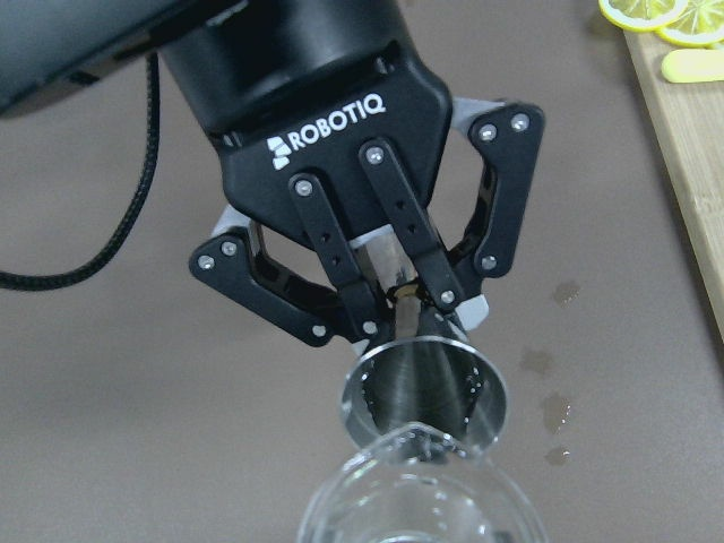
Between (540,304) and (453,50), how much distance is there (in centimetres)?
20.2

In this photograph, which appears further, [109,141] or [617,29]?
[109,141]

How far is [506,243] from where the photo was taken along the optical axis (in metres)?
0.178

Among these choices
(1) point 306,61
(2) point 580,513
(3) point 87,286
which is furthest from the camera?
(3) point 87,286

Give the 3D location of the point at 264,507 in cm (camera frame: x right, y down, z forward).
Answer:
(-6.9, 16.6, 36.5)

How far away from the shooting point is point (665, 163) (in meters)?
0.358

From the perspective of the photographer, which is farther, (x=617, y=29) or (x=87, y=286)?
(x=87, y=286)

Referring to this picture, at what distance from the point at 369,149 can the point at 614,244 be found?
259 mm

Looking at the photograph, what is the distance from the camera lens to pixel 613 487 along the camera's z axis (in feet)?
1.104

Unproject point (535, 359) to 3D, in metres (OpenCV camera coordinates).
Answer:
(0.117, 0.061, 0.355)

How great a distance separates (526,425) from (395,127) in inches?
10.06

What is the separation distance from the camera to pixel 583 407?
13.64 inches

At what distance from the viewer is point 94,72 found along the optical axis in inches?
4.09

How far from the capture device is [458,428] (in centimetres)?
14.9

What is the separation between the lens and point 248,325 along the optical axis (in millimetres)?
387

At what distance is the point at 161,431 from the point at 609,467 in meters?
0.311

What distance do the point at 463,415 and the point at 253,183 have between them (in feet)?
0.327

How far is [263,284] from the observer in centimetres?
18.9

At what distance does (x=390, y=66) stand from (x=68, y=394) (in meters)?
0.367

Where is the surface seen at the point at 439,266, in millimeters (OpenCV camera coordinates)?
(26, -1, 180)

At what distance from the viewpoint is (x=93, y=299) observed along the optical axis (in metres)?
0.407

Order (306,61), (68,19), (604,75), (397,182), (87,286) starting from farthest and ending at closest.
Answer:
(87,286), (604,75), (397,182), (306,61), (68,19)
